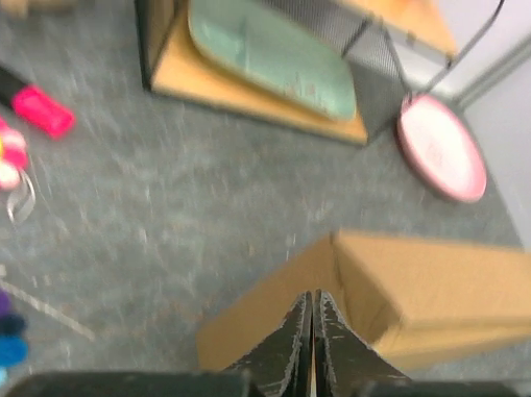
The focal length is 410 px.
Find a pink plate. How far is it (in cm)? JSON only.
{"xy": [440, 150], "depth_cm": 69.0}
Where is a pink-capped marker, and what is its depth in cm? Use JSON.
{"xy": [30, 103], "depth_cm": 30.6}
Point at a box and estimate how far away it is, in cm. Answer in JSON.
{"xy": [429, 301], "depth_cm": 18.8}
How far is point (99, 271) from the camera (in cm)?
30.0
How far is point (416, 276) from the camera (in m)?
0.197
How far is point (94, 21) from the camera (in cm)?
39.2
